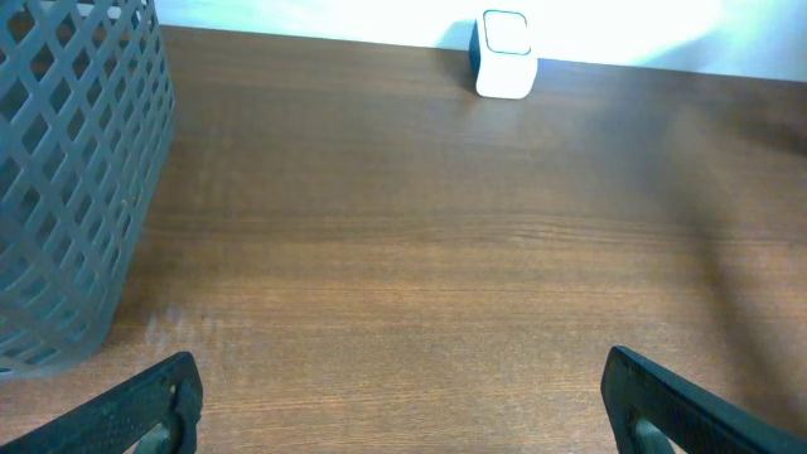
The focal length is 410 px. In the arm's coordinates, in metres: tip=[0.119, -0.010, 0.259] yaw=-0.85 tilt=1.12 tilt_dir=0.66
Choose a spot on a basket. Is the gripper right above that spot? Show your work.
Basket: at (85, 81)
Where the gripper would land: below the picture
Error right in the picture ≈ -0.209 m
Error up in the picture ≈ 0.214 m
Picture right, in the arm's axes = (cos(yaw), sin(yaw)) = (cos(-0.85), sin(-0.85)) = (0.660, -0.751)
Picture up, in the arm's axes = (-sin(yaw), cos(yaw)) = (0.751, 0.660)
Move = error right × picture right + error up × picture up = -0.209 × (0.660, -0.751) + 0.214 × (0.751, 0.660) = (0.023, 0.298) m
New position = tip + move = (0.119, -0.010) + (0.023, 0.298) = (0.142, 0.288) m
Length of the move = √(0.023² + 0.298²) = 0.299 m
Lined up (within 0.02 m)? 0.299 ≥ 0.02, so no
